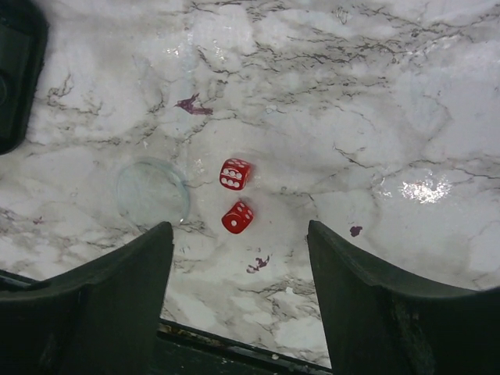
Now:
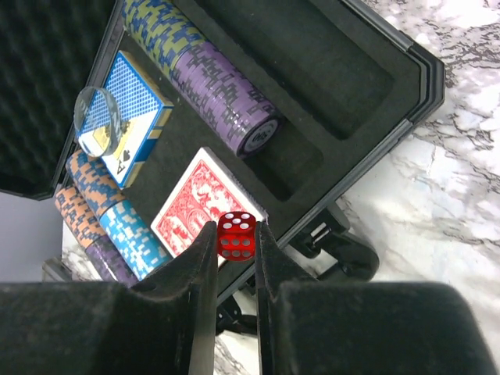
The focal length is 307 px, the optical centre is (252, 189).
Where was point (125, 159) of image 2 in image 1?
out of view
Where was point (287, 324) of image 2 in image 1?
on the gripper
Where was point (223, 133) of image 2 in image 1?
out of view
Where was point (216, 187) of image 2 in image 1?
out of view
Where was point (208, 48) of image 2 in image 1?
out of view
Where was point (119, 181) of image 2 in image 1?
out of view
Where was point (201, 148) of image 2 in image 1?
out of view
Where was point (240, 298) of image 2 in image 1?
out of view
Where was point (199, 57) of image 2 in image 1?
out of view
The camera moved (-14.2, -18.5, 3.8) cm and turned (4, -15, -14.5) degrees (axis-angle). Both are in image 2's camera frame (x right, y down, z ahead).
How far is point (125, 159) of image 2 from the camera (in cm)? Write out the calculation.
Match in image 1: out of view, so can't triangulate
Depth by eye ≈ 24.9 cm
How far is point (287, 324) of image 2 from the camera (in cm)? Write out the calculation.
Match in image 1: it moves with the camera, so can't triangulate
Depth by eye ≈ 3.3 cm
